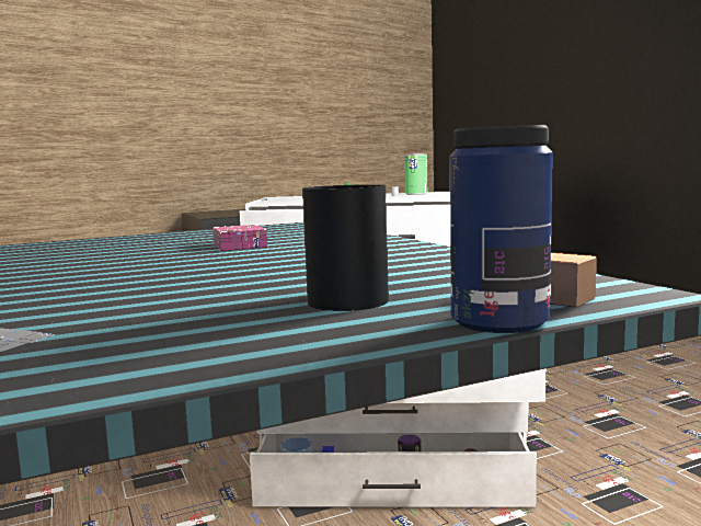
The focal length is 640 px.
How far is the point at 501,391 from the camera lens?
1.532 meters

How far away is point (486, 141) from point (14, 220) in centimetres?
264.6

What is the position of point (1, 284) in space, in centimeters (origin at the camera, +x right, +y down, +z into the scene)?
(-41.7, 2.6, 76.1)

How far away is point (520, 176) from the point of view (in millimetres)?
455

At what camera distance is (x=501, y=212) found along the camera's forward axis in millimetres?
459

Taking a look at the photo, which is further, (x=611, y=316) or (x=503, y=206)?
(x=611, y=316)

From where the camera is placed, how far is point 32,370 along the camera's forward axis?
42.8 cm

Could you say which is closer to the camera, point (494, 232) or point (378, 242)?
point (494, 232)

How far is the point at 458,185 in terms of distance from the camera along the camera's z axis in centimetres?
47.7

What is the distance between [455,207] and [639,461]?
173.9cm

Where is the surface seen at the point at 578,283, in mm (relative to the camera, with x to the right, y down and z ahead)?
(196, 17, 547)

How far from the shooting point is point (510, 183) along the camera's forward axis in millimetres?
455

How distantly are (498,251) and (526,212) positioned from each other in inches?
1.35

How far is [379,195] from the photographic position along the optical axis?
56.6 centimetres

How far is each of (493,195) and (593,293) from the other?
179 mm

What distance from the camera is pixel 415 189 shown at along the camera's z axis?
188.8 centimetres

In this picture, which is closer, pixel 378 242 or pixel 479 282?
pixel 479 282
